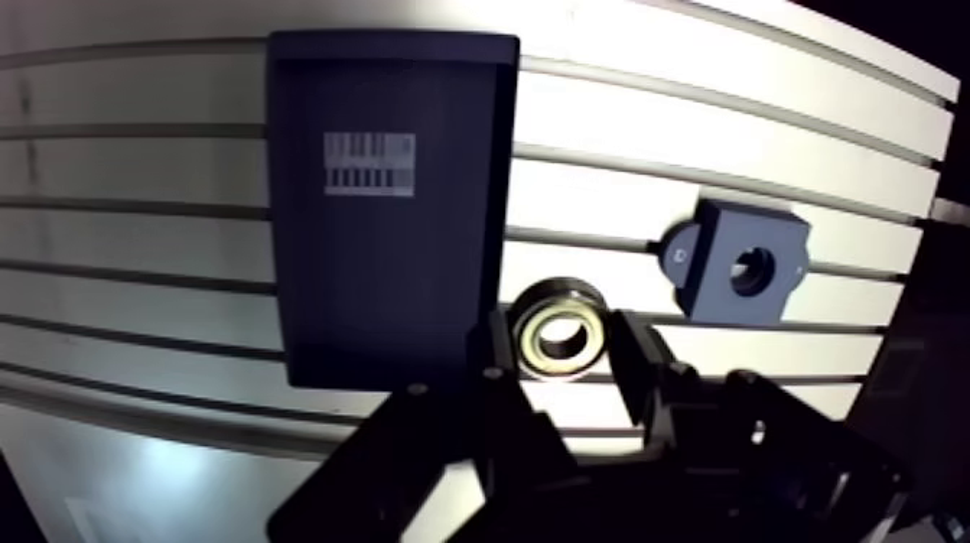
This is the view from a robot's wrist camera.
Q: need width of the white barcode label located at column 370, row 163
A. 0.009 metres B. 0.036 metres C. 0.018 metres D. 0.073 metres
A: B.
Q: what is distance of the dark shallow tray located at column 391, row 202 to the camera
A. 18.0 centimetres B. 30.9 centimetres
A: B.
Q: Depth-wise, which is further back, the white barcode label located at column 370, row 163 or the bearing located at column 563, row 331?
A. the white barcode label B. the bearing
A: A.
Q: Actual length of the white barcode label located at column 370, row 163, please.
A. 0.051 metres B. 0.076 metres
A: A.
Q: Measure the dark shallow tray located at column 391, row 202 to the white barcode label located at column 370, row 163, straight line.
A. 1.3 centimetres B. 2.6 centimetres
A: B.
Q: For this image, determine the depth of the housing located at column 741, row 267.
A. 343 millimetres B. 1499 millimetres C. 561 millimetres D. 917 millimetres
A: A.
